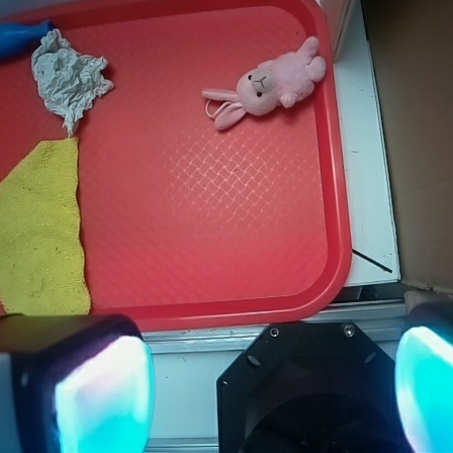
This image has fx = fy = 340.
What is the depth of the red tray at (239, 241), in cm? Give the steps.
Real size ~ 23.4 cm
Edge pixels: (79, 171), (339, 142)
Apparent size = sqrt((339 - 79)**2 + (171 - 142)**2) = 262 px
Distance from the camera = focal length * real size / apparent size = 340 * 23.4 / 262 = 30.4 cm
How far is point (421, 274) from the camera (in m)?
0.256
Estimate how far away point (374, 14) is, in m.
0.283
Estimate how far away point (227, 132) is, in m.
0.297
